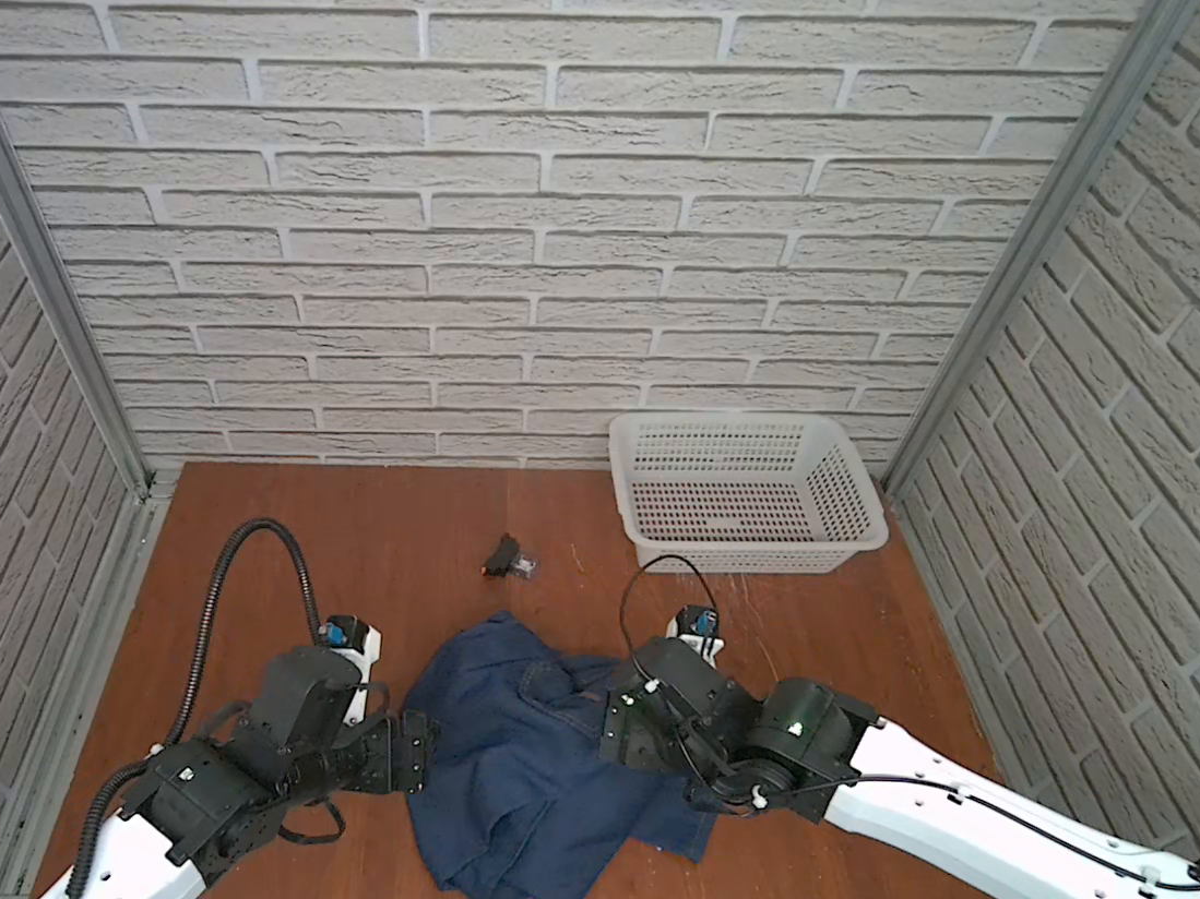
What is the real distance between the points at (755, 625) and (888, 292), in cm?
47.4
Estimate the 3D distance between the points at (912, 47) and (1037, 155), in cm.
21.8
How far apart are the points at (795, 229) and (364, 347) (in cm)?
57.8
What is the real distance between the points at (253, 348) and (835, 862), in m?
0.975
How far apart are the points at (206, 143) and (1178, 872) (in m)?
1.047
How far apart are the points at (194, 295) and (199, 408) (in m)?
0.197
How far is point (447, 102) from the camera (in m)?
0.858
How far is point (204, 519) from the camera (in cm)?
118.9
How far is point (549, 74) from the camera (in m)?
0.837
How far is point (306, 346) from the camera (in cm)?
110.1
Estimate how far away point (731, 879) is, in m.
0.864
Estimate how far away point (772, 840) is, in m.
0.890
